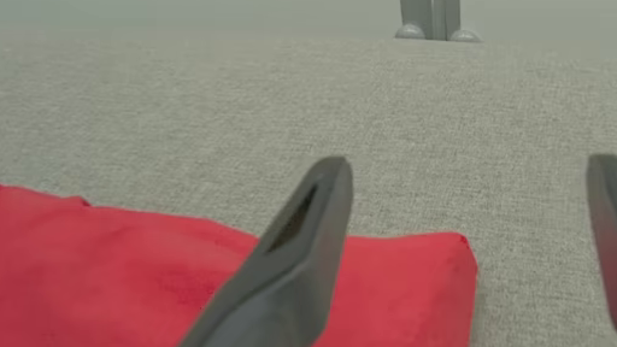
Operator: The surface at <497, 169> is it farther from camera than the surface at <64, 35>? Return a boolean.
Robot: False
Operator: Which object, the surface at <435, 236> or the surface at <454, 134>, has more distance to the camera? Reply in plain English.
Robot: Farther: the surface at <454, 134>
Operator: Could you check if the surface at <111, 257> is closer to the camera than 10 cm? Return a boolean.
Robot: False
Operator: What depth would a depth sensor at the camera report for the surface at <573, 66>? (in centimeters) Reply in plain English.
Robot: Depth: 34.4 cm.
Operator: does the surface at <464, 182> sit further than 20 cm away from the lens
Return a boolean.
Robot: True
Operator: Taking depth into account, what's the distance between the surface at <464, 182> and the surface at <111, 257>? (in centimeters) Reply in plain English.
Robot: 14.3 cm or so.
